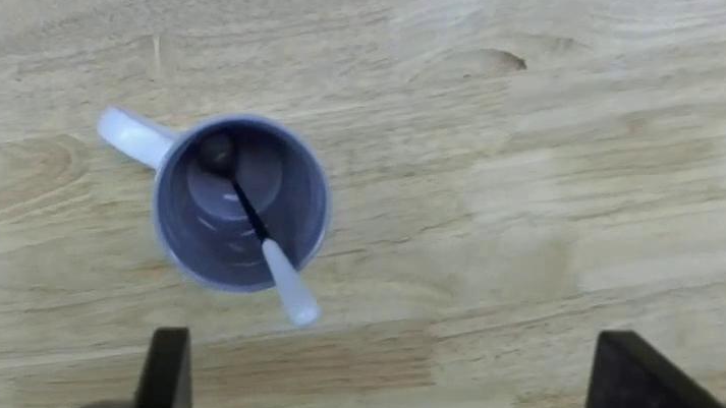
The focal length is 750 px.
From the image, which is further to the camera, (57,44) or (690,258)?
(690,258)

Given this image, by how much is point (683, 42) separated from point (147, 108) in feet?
1.103

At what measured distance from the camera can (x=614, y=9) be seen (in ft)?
1.633

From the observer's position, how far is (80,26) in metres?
0.434

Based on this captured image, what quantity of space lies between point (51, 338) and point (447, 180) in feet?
0.909

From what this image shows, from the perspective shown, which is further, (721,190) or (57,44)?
(721,190)

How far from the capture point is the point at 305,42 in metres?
0.462

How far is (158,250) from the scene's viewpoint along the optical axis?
0.465m

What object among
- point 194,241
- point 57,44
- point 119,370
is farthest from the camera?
point 119,370

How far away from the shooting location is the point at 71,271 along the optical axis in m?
0.456

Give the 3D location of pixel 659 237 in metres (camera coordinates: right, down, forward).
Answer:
(0.194, 0.024, 0.531)

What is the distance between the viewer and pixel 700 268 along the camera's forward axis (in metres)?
0.541

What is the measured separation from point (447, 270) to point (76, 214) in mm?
244

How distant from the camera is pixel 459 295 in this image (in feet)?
1.676

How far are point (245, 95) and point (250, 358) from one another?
0.173 metres

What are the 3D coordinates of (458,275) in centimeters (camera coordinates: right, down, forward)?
(6.2, 4.8, 50.8)

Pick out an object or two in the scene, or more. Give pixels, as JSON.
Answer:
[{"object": "mug", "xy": [204, 240]}]

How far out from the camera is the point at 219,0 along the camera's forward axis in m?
0.448
